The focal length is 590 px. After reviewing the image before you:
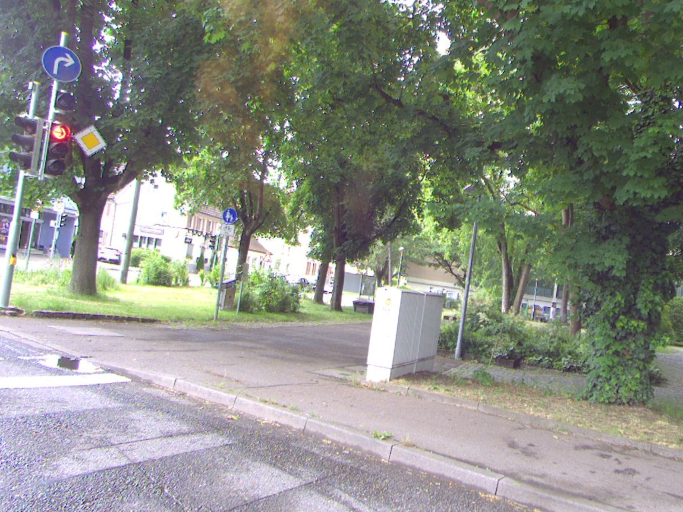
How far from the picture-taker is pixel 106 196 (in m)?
16.6

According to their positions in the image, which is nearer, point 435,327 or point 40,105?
point 435,327

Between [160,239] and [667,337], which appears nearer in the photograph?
[667,337]

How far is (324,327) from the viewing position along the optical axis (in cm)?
1879

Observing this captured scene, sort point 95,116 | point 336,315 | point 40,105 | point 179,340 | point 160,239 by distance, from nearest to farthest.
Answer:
1. point 179,340
2. point 40,105
3. point 95,116
4. point 336,315
5. point 160,239

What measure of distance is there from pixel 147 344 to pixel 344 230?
17852mm

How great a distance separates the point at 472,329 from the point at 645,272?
871 cm

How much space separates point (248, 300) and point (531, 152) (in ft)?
45.4

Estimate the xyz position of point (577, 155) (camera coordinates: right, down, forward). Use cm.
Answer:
(274, -113, 655)

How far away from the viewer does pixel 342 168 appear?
22814mm

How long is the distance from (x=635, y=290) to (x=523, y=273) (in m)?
33.4

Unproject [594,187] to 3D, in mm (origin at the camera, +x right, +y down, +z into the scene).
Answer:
(3110, -819, 6892)

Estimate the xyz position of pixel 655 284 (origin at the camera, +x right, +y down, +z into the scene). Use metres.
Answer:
(4.39, 0.37, 7.65)

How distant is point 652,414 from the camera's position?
759 cm

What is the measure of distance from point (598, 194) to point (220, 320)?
1171 cm

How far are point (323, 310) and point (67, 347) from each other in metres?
18.0

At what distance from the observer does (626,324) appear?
25.8 feet

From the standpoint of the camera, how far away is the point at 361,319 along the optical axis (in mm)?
25698

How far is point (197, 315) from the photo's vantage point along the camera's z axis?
1664 centimetres

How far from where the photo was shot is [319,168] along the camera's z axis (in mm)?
22120

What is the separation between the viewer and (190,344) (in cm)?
1108

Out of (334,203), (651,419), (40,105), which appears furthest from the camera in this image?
(334,203)

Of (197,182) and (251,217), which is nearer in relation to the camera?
(197,182)
